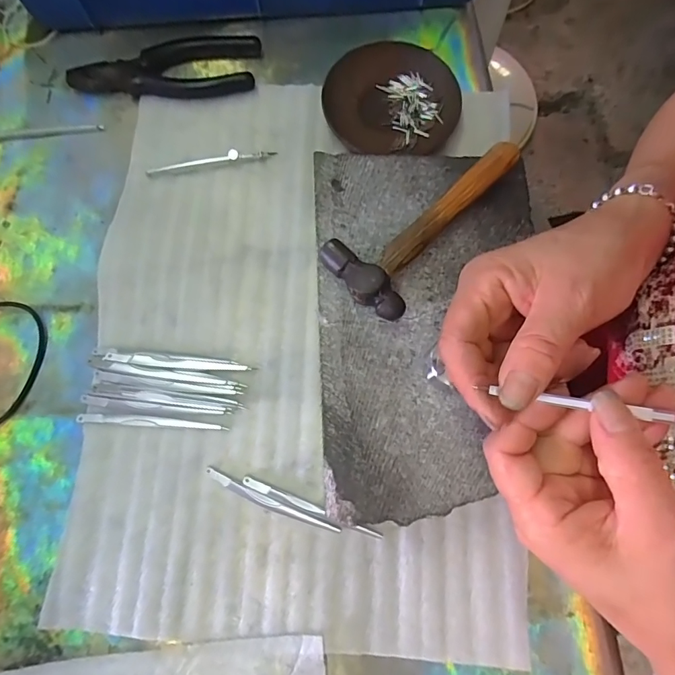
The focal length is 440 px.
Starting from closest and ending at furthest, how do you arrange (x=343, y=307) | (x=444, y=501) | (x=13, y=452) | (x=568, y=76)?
(x=444, y=501) → (x=343, y=307) → (x=13, y=452) → (x=568, y=76)

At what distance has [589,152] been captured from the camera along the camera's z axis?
3.349 feet

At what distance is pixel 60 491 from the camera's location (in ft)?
1.032

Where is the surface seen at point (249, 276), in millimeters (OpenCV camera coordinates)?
(-70, -49, 352)

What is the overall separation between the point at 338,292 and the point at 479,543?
0.651 feet

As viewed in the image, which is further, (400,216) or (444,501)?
(400,216)

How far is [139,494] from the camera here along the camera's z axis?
312 mm

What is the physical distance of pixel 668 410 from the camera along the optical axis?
19.9 cm

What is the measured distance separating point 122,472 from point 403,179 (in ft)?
0.949

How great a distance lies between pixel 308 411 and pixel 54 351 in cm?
19.9

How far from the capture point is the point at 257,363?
1.095ft

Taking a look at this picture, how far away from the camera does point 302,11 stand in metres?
0.406

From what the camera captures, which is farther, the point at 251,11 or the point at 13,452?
the point at 251,11

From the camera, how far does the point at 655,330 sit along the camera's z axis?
0.233 metres

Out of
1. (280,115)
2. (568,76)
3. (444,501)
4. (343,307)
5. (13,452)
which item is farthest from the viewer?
(568,76)

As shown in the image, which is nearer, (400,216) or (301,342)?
(400,216)

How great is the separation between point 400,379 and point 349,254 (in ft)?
0.279

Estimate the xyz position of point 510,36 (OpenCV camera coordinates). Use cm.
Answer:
(43.0, -74.8, 109.8)

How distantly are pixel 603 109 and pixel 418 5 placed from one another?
34.24 inches

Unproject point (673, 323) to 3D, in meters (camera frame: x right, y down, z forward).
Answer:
(0.172, -0.007, 0.226)

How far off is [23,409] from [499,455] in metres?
0.328

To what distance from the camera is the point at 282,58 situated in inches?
16.39

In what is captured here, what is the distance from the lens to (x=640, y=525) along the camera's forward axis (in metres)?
0.176
